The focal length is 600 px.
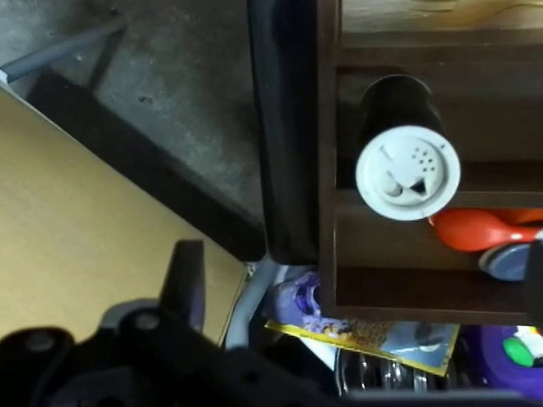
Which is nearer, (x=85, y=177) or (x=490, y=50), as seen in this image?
(x=490, y=50)

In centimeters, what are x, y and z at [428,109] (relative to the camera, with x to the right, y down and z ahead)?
(7.4, -4.5, 28.4)

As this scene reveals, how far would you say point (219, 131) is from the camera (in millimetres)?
1121

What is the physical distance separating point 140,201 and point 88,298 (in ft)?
0.618

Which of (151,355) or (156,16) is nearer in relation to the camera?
(151,355)

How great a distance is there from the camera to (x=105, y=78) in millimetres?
1106

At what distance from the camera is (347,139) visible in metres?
0.326

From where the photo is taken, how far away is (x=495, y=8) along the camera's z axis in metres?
0.295

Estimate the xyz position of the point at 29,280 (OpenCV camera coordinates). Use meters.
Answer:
(-0.186, 0.059, 0.457)

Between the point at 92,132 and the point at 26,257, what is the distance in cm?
72.5

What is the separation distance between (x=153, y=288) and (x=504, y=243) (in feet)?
1.060

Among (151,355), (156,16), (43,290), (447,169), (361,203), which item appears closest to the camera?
(151,355)

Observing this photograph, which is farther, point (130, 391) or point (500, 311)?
point (500, 311)

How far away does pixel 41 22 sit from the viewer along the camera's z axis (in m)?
1.076

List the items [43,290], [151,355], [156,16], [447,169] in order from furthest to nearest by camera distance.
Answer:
[156,16], [43,290], [447,169], [151,355]

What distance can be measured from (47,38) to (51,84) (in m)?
0.088

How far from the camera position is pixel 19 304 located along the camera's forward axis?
434 millimetres

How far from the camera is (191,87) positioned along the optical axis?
3.581ft

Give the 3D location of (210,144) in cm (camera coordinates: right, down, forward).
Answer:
(-11.7, -11.3, 113.6)

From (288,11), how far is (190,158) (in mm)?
847

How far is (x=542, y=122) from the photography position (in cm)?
33.0

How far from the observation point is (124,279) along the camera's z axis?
533 mm

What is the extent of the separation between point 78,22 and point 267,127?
83.4 cm
